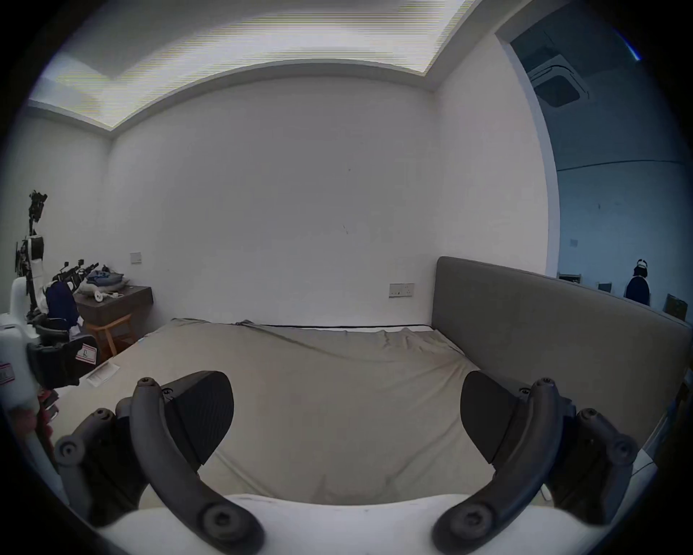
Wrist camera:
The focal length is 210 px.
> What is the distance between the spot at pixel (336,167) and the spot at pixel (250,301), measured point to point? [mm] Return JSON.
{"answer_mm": 1054}
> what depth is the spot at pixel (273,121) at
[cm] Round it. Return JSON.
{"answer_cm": 108}
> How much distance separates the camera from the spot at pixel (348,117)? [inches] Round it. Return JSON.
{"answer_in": 44}
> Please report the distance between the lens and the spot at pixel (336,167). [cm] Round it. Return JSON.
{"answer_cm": 118}
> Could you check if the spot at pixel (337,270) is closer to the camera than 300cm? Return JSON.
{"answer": true}
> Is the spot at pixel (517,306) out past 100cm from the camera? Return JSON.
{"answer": false}
